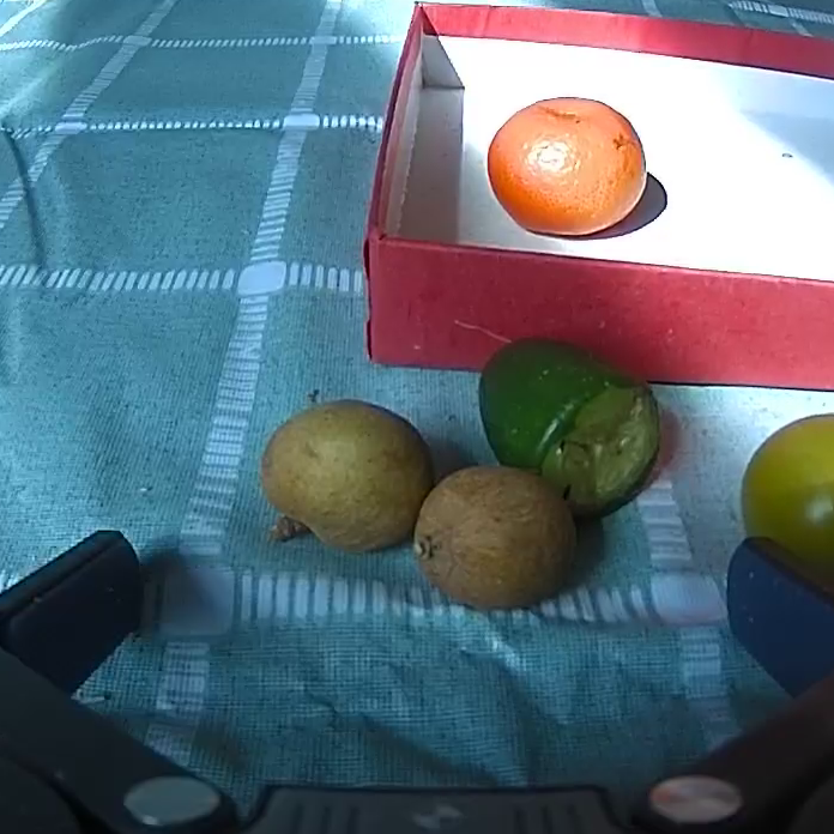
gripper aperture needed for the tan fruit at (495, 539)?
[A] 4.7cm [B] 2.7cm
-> [B]
